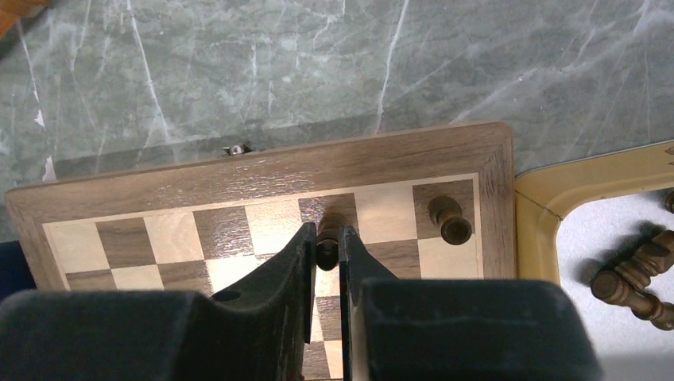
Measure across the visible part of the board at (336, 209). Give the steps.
Actual size ~ 28.6 cm
Edges: (17, 228), (512, 199)
Size in pixels = sqrt((512 - 17)**2 + (228 - 199)**2) = 496 px
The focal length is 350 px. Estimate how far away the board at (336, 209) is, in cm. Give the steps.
Depth = focal length * actual size / size in pixels = 350 * 28.6 / 496 = 20.2 cm
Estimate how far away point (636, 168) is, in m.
0.162
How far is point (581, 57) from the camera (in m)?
0.182
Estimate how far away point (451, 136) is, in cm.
17.3
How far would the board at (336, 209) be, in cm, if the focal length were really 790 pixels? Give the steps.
Depth = focal length * actual size / size in pixels = 790 * 28.6 / 496 = 45.6 cm
